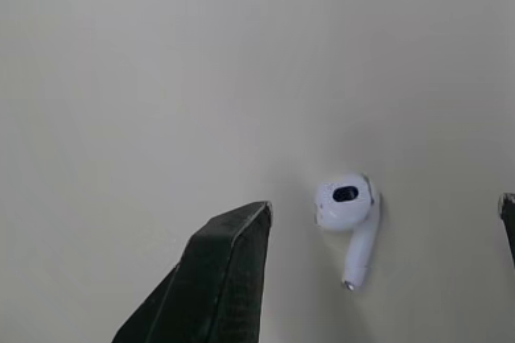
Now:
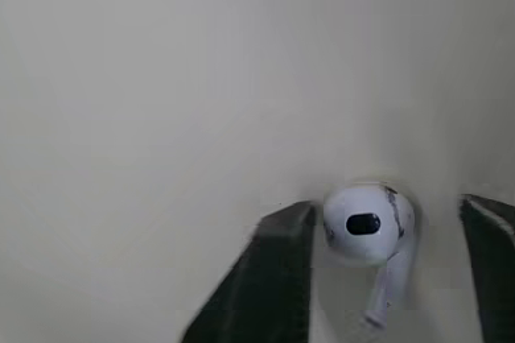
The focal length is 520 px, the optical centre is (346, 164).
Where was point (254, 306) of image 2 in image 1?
on the gripper
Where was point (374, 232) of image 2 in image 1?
moved
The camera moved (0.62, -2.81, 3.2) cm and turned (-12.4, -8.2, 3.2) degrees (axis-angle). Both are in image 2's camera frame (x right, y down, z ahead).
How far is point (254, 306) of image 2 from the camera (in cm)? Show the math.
In image 1: it moves with the camera, so can't triangulate
Depth ≈ 6.9 cm
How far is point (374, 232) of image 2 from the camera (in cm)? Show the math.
In image 1: it moved, so can't triangulate
Depth ≈ 10.0 cm
